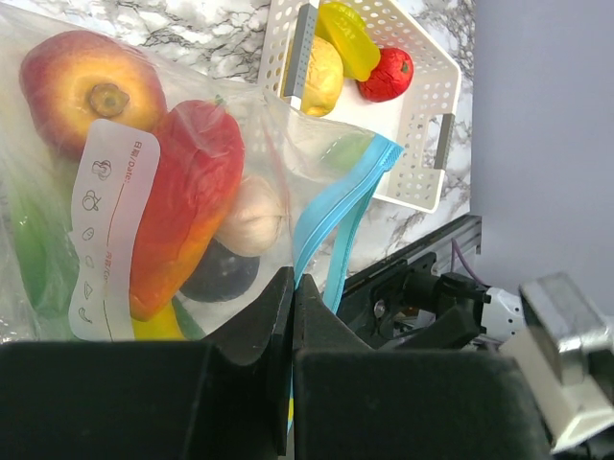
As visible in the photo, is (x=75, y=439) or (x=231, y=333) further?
(x=231, y=333)

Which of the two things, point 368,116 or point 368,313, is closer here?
point 368,116

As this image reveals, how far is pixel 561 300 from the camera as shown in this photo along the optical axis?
176 millimetres

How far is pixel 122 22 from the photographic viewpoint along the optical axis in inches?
11.57

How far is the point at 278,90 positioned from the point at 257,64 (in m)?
0.066

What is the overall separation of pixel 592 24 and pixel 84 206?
31.30 inches

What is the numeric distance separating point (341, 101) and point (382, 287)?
293mm

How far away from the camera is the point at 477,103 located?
0.773 metres

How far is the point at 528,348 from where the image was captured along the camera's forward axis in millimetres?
199

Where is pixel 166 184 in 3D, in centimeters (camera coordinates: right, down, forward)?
(-6.6, -2.3, 17.3)

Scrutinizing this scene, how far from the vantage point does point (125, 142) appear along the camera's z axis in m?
0.168

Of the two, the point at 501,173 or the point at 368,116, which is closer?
the point at 368,116

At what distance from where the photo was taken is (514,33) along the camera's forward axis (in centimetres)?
69.1

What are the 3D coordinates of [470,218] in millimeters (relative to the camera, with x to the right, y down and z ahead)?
(356, -37, 829)

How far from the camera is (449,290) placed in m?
0.575

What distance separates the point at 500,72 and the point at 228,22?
59.3 cm

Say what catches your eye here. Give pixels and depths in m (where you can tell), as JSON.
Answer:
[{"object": "white bulb", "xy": [251, 216], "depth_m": 0.196}, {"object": "red-orange pepper", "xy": [186, 201], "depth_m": 0.176}, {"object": "red-yellow apple", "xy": [82, 85]}, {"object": "zipper", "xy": [335, 216]}]

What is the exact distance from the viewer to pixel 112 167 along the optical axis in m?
0.168
